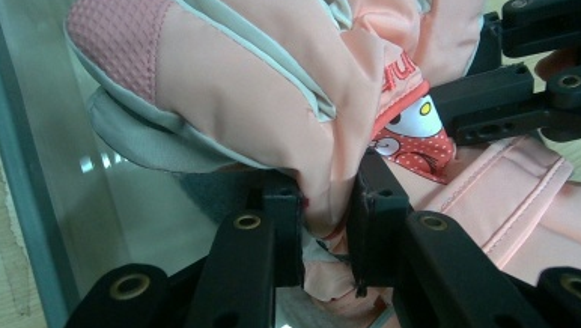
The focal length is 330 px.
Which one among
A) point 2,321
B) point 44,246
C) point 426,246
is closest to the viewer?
point 426,246

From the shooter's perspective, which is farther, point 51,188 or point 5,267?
point 5,267

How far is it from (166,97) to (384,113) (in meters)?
0.052

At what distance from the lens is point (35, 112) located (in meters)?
0.105

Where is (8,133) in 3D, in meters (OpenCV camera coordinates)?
(-0.072, -0.008, 0.083)

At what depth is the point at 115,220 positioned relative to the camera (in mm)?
160

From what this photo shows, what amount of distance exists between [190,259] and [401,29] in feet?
0.471

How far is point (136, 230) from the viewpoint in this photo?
16.3 centimetres

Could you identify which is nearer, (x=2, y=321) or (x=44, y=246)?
(x=44, y=246)

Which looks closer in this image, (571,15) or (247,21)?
(247,21)

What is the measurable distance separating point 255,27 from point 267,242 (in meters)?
0.044

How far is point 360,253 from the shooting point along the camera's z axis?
7.8 centimetres

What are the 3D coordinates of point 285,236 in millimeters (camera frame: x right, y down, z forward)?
(-1, 17, 78)

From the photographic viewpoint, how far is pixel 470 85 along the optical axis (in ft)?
0.310

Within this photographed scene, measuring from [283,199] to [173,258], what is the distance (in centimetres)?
11.4

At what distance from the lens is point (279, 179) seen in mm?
80

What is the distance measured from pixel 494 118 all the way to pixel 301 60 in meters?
0.063

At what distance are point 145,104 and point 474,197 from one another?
8.4cm

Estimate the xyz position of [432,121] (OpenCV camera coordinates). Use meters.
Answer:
(0.038, -0.012, 0.088)

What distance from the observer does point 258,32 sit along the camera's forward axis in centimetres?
6.9

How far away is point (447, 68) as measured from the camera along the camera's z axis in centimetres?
10.7

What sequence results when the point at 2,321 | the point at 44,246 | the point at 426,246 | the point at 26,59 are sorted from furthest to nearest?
the point at 2,321
the point at 26,59
the point at 44,246
the point at 426,246

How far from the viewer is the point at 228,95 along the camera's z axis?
68mm
